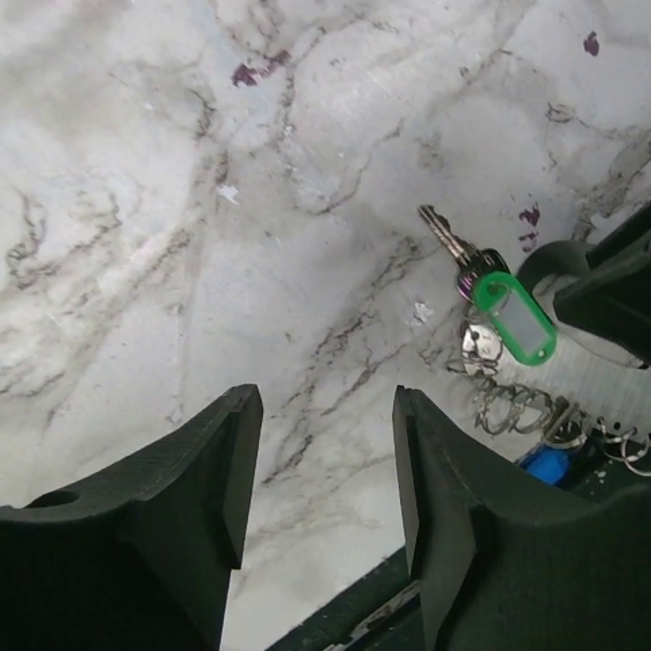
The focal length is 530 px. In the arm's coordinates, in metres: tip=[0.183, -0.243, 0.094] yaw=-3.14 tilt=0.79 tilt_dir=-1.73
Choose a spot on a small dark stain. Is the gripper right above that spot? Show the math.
Small dark stain: at (592, 46)
Going straight down, the gripper lands at: (303, 356)
Gap right in the picture ≈ 0.127 m
Gap up in the picture ≈ 0.136 m
Picture right, in the arm's axes = (cos(yaw), sin(yaw)) = (cos(-3.14), sin(-3.14)) = (-1.000, -0.002)
Picture up, in the arm's axes = (-sin(yaw), cos(yaw)) = (0.002, -1.000)
Move = gap right × picture right + gap up × picture up = 0.127 × (-1.000, -0.002) + 0.136 × (0.002, -1.000) = (-0.127, -0.136) m
Target = tip + move = (0.183, -0.243) + (-0.127, -0.136) = (0.056, -0.379) m
Distance to move = √((-0.127)² + (-0.136)²) = 0.186 m
Lined up (within 0.02 m)? 0.186 ≥ 0.02, so no
